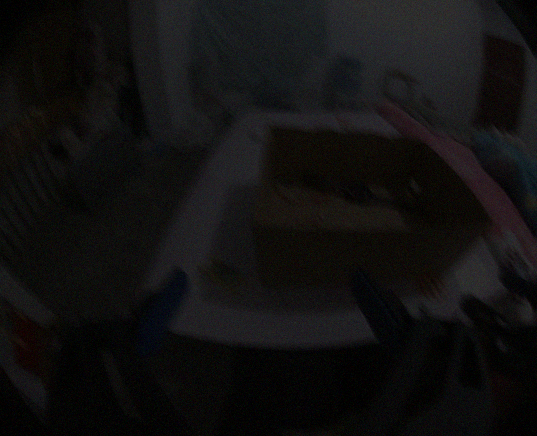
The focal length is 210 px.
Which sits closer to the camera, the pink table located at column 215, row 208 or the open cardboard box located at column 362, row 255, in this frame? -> open cardboard box
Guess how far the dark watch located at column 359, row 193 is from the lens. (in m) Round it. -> 0.34
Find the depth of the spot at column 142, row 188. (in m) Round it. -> 1.22
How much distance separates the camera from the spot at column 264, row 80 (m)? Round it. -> 1.77
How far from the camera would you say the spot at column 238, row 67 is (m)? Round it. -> 1.66
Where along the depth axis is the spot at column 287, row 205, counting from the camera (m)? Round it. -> 0.34
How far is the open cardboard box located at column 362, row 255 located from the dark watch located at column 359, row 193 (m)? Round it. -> 0.18
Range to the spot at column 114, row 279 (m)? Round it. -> 0.72
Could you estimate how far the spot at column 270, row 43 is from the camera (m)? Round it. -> 1.49
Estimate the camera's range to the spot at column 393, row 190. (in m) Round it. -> 0.36
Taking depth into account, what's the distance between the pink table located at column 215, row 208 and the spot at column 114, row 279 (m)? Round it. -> 0.81
